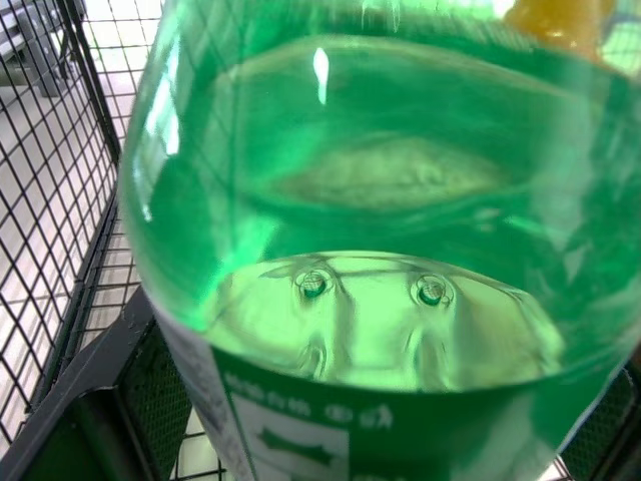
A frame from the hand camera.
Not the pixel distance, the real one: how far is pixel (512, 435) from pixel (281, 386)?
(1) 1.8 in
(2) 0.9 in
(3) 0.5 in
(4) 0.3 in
(1) 1.8 in
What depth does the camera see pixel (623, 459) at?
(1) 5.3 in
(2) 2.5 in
(2) 2.5 in
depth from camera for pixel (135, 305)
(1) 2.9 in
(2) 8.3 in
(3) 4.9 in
(1) 2.9 in
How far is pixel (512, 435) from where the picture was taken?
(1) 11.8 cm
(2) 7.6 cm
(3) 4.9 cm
(2) 7.6 cm
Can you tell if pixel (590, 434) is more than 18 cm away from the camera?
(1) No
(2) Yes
(1) No
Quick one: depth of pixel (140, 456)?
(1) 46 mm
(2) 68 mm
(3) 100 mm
(2) 68 mm
